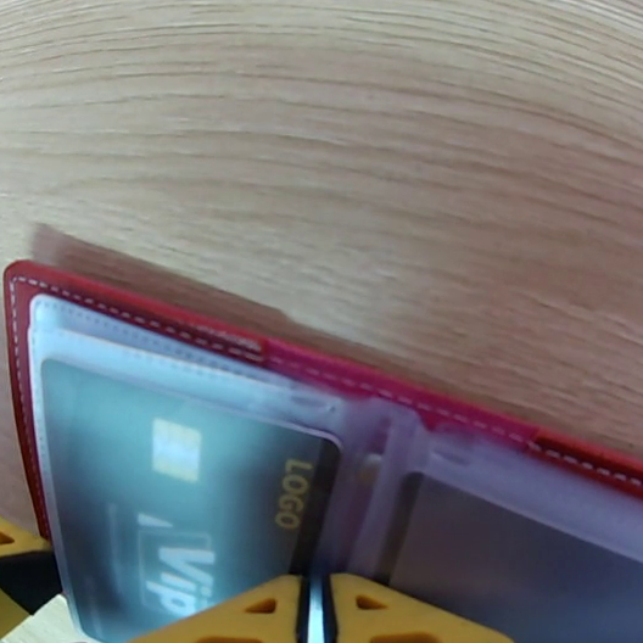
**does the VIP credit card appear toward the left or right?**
left

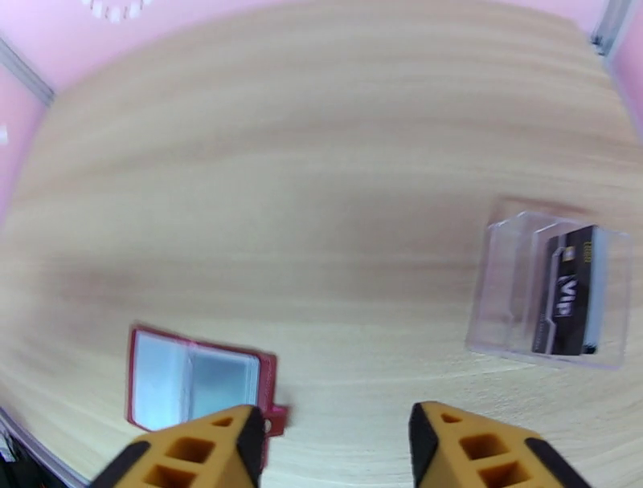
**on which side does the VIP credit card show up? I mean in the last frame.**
right

